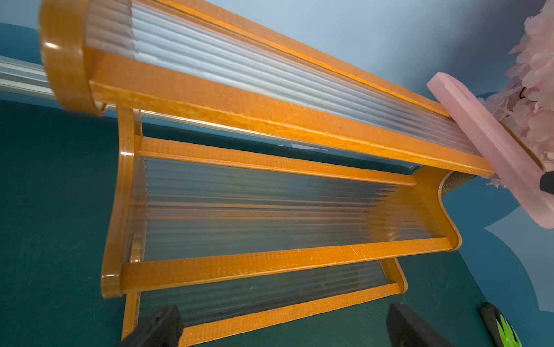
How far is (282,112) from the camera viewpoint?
0.120 m

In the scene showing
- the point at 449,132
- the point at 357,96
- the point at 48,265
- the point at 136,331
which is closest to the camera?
the point at 136,331

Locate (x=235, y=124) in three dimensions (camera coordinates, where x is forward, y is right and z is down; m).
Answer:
(0.109, -0.020, -0.022)

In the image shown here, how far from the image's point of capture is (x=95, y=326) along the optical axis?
249 millimetres

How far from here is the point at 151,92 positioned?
9.0 centimetres

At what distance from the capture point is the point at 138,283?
0.532 ft

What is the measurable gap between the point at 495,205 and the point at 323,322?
60.6cm

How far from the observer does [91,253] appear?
11.26 inches

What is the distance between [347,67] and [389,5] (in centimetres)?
26.4

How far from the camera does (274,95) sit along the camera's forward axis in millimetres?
134

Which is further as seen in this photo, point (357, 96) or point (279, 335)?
point (279, 335)

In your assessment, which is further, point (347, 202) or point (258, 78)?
point (347, 202)

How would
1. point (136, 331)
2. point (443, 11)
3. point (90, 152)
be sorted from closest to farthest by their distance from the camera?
point (136, 331) → point (90, 152) → point (443, 11)

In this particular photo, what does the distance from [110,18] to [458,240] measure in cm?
48.3

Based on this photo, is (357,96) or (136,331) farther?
(357,96)

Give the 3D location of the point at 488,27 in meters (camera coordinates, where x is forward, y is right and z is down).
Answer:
(0.419, 0.412, -0.264)

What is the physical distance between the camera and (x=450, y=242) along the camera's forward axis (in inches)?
14.03

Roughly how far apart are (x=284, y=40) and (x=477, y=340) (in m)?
0.719

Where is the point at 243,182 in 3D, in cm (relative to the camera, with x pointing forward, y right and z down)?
(25.8, -4.0, 1.1)

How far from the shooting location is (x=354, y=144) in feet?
0.464

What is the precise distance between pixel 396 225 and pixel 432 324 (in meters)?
0.298

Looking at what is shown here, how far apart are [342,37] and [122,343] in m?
0.454

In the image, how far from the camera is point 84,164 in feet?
1.123
